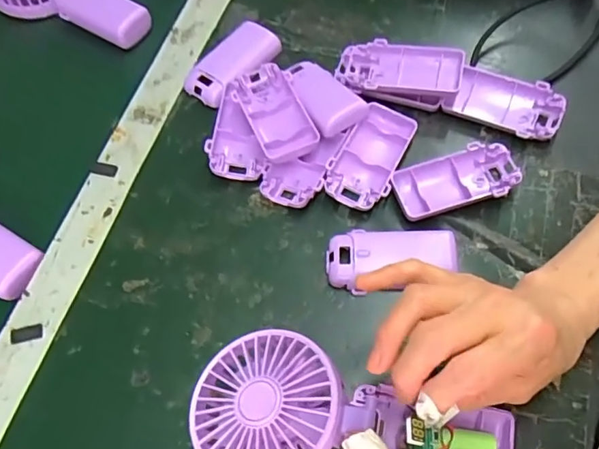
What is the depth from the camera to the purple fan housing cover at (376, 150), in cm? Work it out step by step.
Edges: (390, 109), (347, 207)
Real size across the view ≈ 8.5 cm
Size in the image = √((390 − 347)² + (207 − 109)²) = 107 px
Focal length ≈ 510 px
Distance from the camera = focal length × real size / size in the image = 510 × 8.5 / 107 = 40.5 cm
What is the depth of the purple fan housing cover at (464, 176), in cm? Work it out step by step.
Edges: (397, 201), (514, 161)
Real size across the view ≈ 9.5 cm
Size in the image = √((514 − 397)² + (201 − 161)²) = 124 px
Distance from the camera = focal length × real size / size in the image = 510 × 9.5 / 124 = 39.1 cm
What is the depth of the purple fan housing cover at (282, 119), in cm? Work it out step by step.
Edges: (255, 71), (299, 157)
Real size across the view ≈ 8.0 cm
Size in the image = √((299 − 255)² + (157 − 71)²) = 97 px
Distance from the camera = focal length × real size / size in the image = 510 × 8.0 / 97 = 42.1 cm
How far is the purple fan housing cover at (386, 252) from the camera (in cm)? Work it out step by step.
Edges: (325, 269), (455, 238)
Real size across the view ≈ 9.7 cm
Size in the image = √((455 − 325)² + (269 − 238)²) = 134 px
Distance from the camera = focal length × real size / size in the image = 510 × 9.7 / 134 = 36.9 cm
